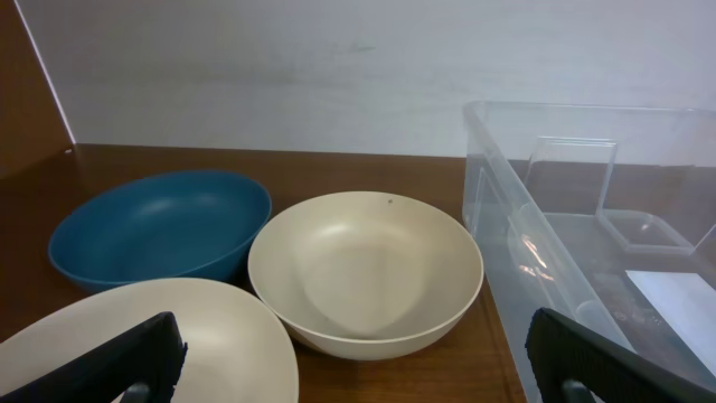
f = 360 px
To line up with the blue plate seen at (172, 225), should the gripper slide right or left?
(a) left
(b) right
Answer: (a) left
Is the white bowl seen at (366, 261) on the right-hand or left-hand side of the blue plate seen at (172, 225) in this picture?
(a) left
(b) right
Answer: (b) right
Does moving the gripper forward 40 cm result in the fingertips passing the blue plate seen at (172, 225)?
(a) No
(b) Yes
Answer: (b) Yes
